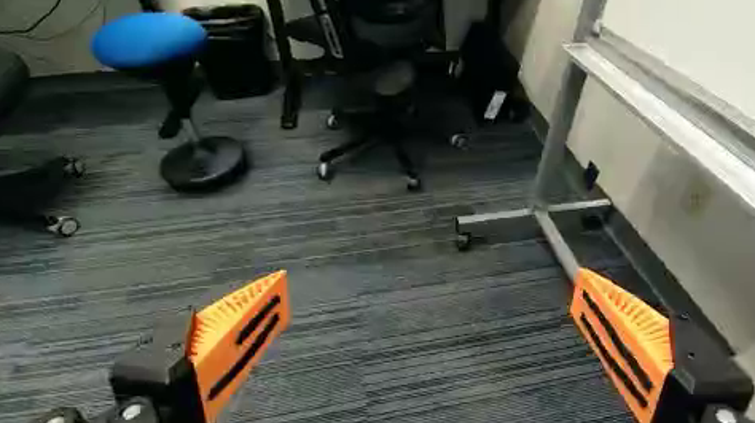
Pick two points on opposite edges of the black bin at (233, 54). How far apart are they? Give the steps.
Actual size ~ 45.2 cm
Endpoints: (223, 6), (242, 97)
Size in pixels = sqrt((242 - 223)**2 + (97 - 6)**2) = 93 px
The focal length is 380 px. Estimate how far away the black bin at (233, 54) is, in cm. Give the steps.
Distance = focal length * actual size / size in pixels = 380 * 45.2 / 93 = 184.7 cm
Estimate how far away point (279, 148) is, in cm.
169.6
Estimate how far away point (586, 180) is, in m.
1.449
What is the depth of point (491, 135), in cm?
180.5
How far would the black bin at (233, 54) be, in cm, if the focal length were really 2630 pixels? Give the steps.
Distance = focal length * actual size / size in pixels = 2630 * 45.2 / 93 = 1278.2 cm
